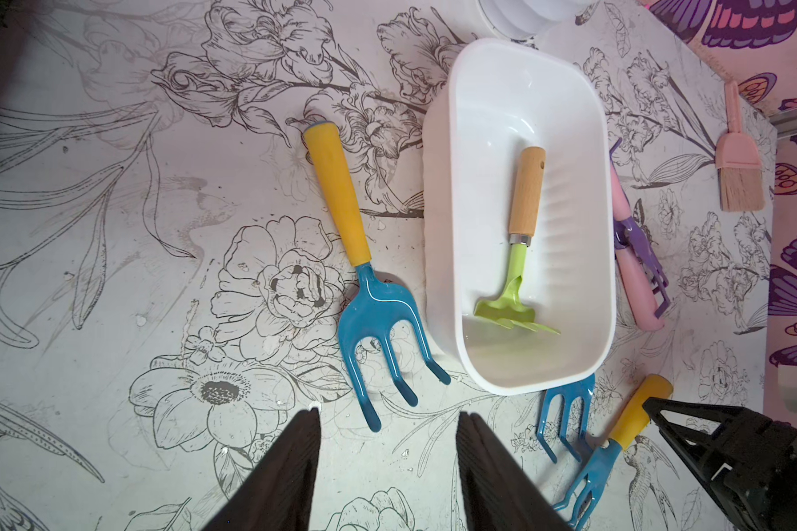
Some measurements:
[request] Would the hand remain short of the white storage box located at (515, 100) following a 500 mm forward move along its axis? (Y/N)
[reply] N
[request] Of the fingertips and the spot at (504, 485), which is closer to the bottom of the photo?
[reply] The spot at (504, 485)
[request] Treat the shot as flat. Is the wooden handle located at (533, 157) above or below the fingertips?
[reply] Above
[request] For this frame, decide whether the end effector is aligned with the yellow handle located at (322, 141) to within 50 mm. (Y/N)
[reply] N
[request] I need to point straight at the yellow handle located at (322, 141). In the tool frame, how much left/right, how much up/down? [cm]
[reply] 5 cm left and 6 cm up
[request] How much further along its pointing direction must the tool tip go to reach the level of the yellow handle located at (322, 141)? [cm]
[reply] About 17 cm
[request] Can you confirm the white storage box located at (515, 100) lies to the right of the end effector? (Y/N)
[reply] Y
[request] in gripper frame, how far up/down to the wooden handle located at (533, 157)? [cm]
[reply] 4 cm up
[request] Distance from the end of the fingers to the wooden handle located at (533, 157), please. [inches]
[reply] About 11 in
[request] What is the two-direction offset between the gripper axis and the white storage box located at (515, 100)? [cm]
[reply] 12 cm right and 9 cm up
